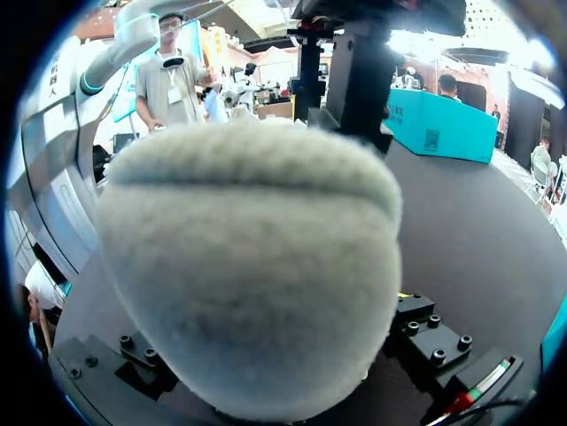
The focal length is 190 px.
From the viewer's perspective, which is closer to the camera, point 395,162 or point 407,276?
point 407,276

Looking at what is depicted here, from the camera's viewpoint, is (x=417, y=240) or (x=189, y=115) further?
(x=189, y=115)

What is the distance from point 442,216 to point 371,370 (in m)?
0.183

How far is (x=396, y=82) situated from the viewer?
3.324 meters

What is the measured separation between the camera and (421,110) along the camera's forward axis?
262 millimetres

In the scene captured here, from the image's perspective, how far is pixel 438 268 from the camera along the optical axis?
0.123m

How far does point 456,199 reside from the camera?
7.60 inches

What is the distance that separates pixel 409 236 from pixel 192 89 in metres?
1.398

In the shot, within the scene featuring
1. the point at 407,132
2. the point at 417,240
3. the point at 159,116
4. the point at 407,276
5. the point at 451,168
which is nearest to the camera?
the point at 407,276

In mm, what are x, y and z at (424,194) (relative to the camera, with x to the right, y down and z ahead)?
(174, -32, 208)

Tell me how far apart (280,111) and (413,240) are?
2.681 meters

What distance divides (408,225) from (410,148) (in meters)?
0.269

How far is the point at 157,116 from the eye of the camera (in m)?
0.755

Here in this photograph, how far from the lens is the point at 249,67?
89.20 inches

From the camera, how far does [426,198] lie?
0.663 feet

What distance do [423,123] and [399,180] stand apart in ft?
0.568

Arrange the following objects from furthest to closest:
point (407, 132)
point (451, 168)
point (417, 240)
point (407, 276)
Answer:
point (407, 132) > point (451, 168) > point (417, 240) > point (407, 276)

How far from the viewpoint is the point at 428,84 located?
3.255 m

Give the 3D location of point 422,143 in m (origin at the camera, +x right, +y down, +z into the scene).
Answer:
(0.262, -0.156, 0.301)

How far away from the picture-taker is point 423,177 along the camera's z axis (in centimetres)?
24.6

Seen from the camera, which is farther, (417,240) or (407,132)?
(407,132)

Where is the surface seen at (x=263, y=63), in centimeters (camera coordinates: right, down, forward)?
(-109.6, -516.2, 457.0)

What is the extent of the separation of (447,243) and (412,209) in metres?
0.061
